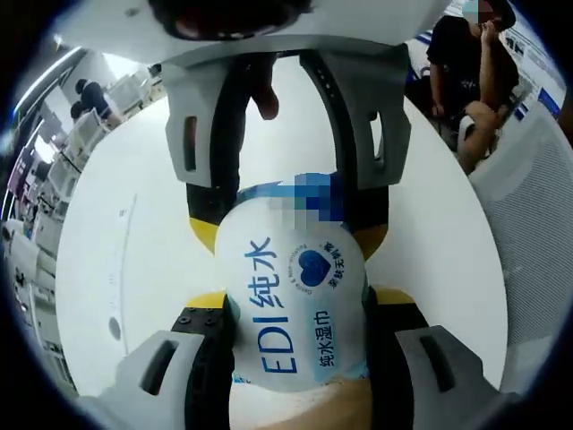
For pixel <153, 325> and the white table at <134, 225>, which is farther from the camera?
the white table at <134, 225>

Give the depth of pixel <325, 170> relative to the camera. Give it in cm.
23 centimeters

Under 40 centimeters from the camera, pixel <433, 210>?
yes

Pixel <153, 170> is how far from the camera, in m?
0.28 meters

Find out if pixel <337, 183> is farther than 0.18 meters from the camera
no

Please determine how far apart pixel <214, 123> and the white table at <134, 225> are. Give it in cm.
29 centimeters

